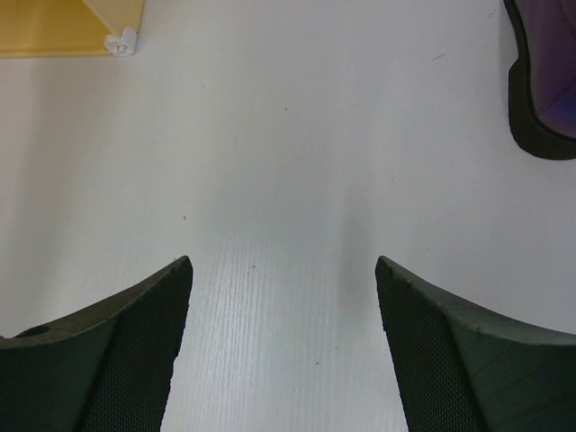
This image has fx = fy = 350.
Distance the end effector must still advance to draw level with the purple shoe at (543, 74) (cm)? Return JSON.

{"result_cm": 16.1}

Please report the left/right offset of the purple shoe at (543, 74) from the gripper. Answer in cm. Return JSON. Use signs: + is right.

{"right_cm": 19.0}

